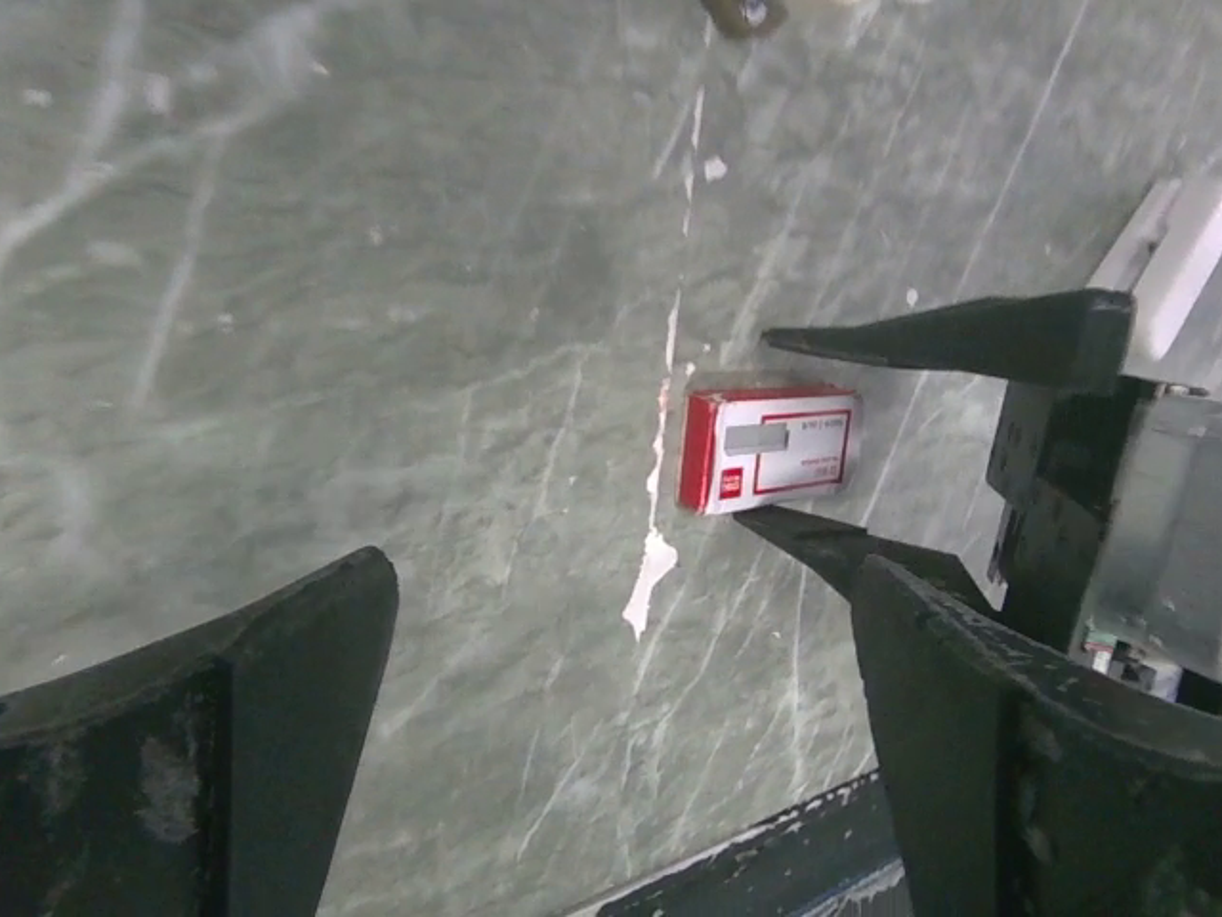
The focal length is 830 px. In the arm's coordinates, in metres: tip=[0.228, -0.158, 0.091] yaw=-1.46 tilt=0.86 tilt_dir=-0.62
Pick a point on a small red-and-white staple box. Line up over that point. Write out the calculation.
Small red-and-white staple box: at (770, 438)
Going straight down, the gripper lands at: (425, 454)
Offset right in the picture ≈ 0.114 m
Offset up in the picture ≈ -0.010 m
Picture right, in the arm's axes = (cos(yaw), sin(yaw)) = (cos(-1.46), sin(-1.46)) = (0.111, -0.994)
Picture up, in the arm's axes = (-sin(yaw), cos(yaw)) = (0.994, 0.111)
Move = offset right * picture right + offset up * picture up = 0.114 * (0.111, -0.994) + (-0.010) * (0.994, 0.111) = (0.003, -0.114) m
Goal = tip + move = (0.228, -0.158) + (0.003, -0.114) = (0.231, -0.272) m
Distance to move = sqrt(0.003^2 + (-0.114)^2) = 0.114 m
Lined up before the move (within 0.02 m)? 0.114 >= 0.02, so no
